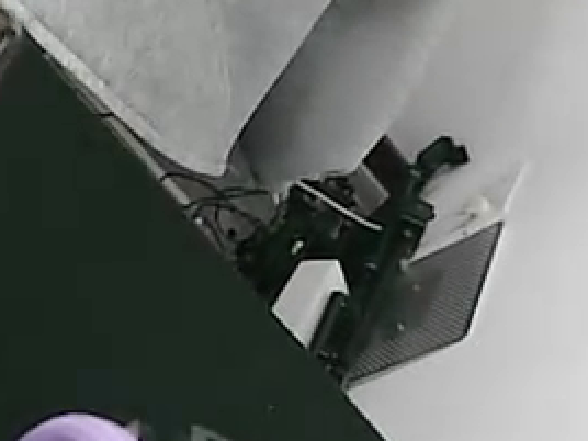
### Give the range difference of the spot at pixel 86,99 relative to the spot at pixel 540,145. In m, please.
-0.7 meters

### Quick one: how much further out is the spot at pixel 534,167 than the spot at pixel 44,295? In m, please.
0.8 meters

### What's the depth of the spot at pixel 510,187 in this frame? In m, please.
1.3 meters

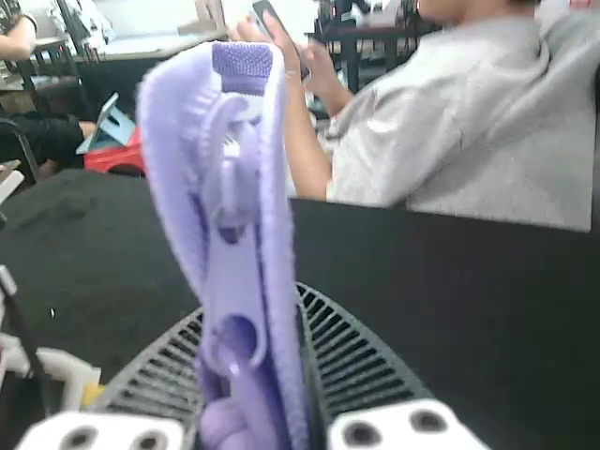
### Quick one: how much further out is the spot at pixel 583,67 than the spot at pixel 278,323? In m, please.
0.3 meters

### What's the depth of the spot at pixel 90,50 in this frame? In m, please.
2.1 meters

